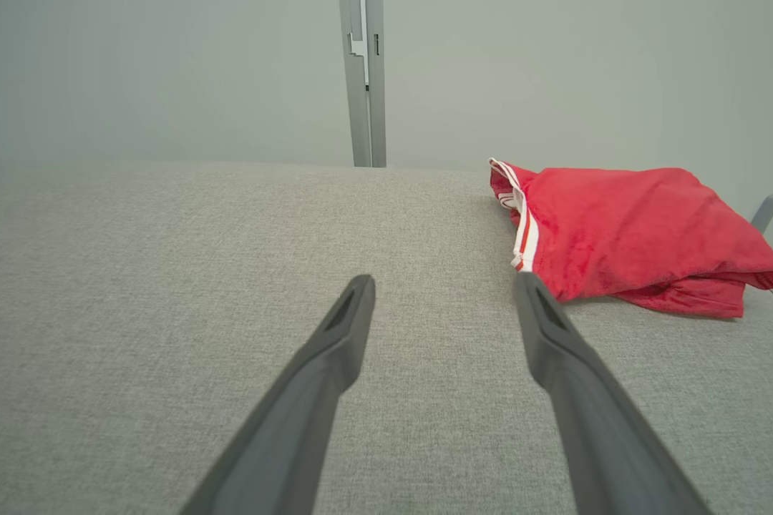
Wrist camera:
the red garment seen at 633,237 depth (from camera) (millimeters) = 270
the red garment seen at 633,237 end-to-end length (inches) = 8
